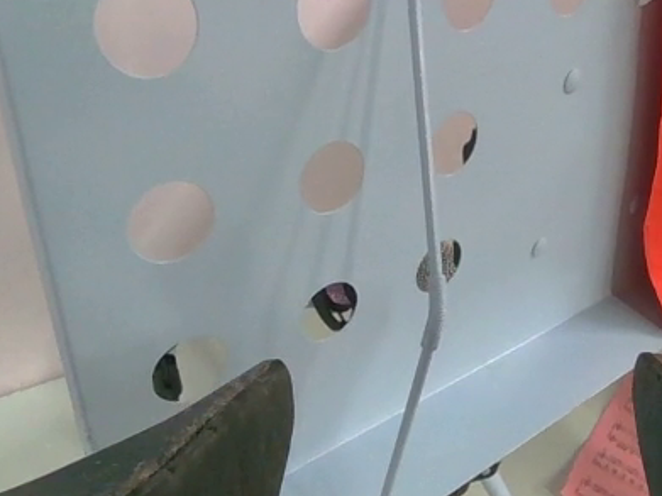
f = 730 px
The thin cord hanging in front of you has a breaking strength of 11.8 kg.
[request] Between the point at (420, 132) and the point at (566, 427), how much farther out is the latter (cm)? Format: JSON
[reply] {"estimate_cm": 62.2}
[request] Does the camera see the point at (156, 24) from a shorter distance than the point at (622, 232)? Format: JSON
[reply] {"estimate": true}
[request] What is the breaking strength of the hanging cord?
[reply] 11.8 kg
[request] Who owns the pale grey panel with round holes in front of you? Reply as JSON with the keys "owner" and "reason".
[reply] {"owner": null, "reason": "I can't tell who owns it from the photo."}
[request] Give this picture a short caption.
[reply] Grey perforated panel with hanging cord
[request] How far back from the lens is the music stand at (303, 212) (cm)? Format: JSON
[reply] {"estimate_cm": 18.9}
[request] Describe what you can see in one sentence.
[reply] A pale grey panel with rows of round holes and a ledge along its lower edge fills the view, with a thin light cord hanging in front of it, dark gripper fingers at the bottom, and something red and a pink printed sheet at the right.
